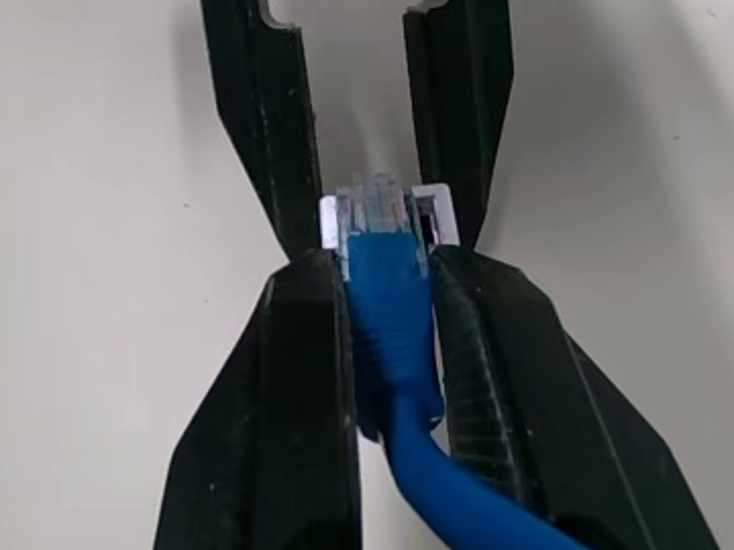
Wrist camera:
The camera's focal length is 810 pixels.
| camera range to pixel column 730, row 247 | 6.0 in. |
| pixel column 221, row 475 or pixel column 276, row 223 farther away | Pixel column 276, row 223. |
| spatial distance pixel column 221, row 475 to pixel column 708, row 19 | 6.0 in. |
